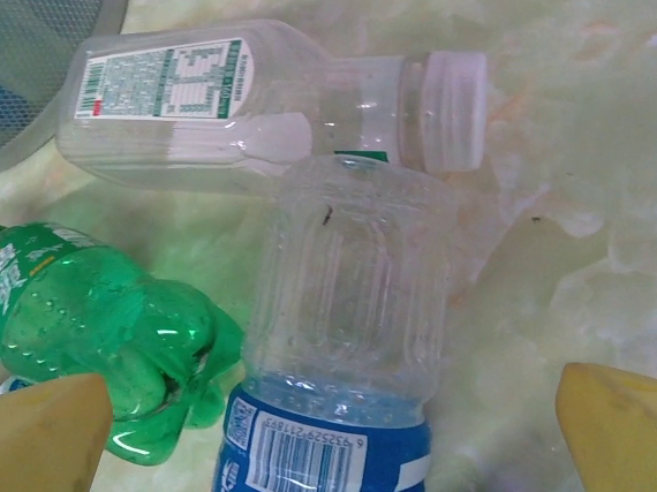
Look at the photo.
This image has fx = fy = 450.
**Question:** With y measured upward from the image's bottom edge, which of the green plastic bottle at pixel (58, 304) or the white-labelled bottle at pixel (206, 108) comes first when sorting by y descending?
A) the white-labelled bottle
B) the green plastic bottle
**Answer:** A)

**Question:** A lid slides in horizontally and hides the green plastic bottle at pixel (58, 304) only after hiding the white-labelled bottle at pixel (206, 108). From which side of the image does it enter: left or right?
A) left
B) right
**Answer:** B)

**Question:** Mirror this picture across its horizontal midline: is the white-labelled bottle at pixel (206, 108) now left or right of centre?
A) left
B) right
**Answer:** A)

**Question:** Which half of the photo would a careless crop have to discard to lose the green plastic bottle at pixel (58, 304), left or right?
A) right
B) left
**Answer:** B)

